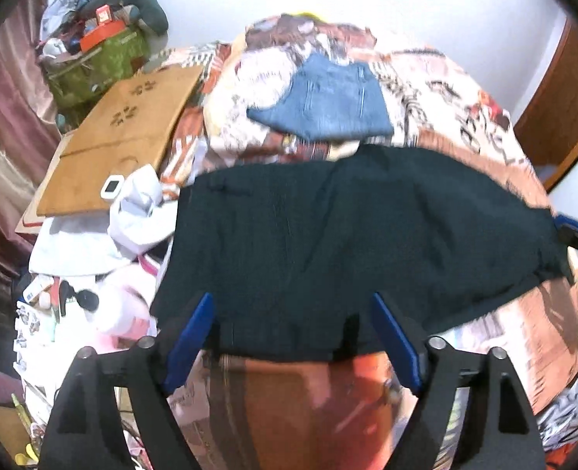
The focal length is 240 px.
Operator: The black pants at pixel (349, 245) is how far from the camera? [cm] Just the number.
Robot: 20.3
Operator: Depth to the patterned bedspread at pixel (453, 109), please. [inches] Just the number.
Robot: 14.2
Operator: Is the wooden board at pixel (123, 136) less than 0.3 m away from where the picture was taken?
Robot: no
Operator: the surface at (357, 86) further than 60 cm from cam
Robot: no
